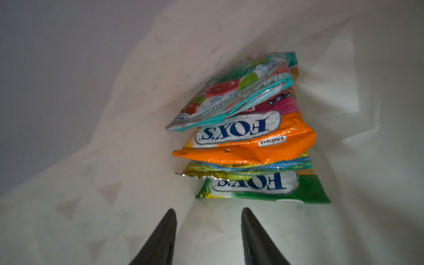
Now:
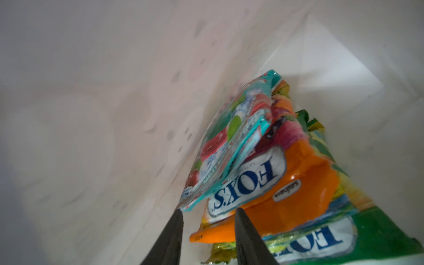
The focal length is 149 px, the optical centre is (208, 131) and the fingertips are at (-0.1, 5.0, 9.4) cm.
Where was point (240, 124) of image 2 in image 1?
[256, 80]
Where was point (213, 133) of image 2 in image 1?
[224, 79]
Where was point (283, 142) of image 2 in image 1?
[282, 109]
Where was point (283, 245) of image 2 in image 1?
[248, 176]
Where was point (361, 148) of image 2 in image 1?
[320, 146]
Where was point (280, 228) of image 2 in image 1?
[257, 161]
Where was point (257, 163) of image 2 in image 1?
[253, 118]
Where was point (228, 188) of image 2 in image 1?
[219, 129]
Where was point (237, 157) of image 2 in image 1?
[245, 104]
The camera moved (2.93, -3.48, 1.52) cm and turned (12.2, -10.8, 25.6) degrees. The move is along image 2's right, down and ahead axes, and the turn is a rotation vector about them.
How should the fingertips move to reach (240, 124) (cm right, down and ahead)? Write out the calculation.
In image 1: (256, 80)
Lens distortion: small, but non-square pixels can throw off triangulation
Depth by eye ≈ 13.3 cm
Right of the camera = (x − centre x) × depth / focal length = (240 − 208) × 13.3 / 149 = 2.9 cm
Down from the camera = (y − centre y) × depth / focal length = (124 − 131) × 13.3 / 149 = -0.6 cm
From the fingertips = (right, down, depth) − fingertips = (2.9, -0.6, 13.3) − (-0.1, 5.0, 9.4) = (3.0, -5.6, 3.9) cm
Between the fingers? no
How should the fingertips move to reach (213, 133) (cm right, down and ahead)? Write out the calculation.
In image 1: (224, 79)
Lens distortion: small, but non-square pixels can throw off triangulation
Depth by eye ≈ 16.6 cm
Right of the camera = (x − centre x) × depth / focal length = (213 − 208) × 16.6 / 149 = 0.6 cm
Down from the camera = (y − centre y) × depth / focal length = (133 − 131) × 16.6 / 149 = 0.2 cm
From the fingertips = (right, down, depth) − fingertips = (0.6, 0.2, 16.6) − (-0.1, 5.0, 9.4) = (0.7, -4.8, 7.2) cm
Between the fingers? no
